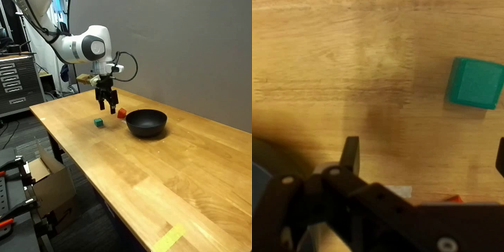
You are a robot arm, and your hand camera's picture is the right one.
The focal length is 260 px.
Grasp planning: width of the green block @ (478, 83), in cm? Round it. Approximately 4 centimetres.
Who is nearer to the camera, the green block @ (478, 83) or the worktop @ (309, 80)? The green block.
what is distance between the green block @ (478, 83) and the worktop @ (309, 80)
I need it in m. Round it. Approximately 0.14 metres.
